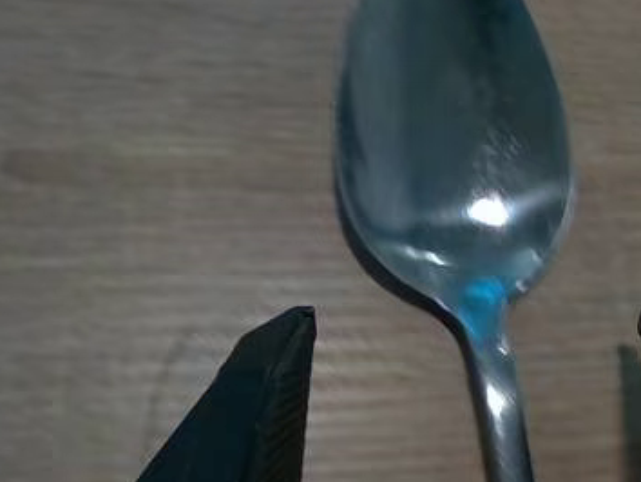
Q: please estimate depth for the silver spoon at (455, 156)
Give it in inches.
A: around 4.4 inches
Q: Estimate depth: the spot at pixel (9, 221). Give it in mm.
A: around 123 millimetres
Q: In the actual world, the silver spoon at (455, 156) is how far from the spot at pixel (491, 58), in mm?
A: around 18 millimetres
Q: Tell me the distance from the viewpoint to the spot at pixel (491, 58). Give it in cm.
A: around 11.6 centimetres
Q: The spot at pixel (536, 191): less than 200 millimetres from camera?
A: yes
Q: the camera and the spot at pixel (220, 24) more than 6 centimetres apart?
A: yes
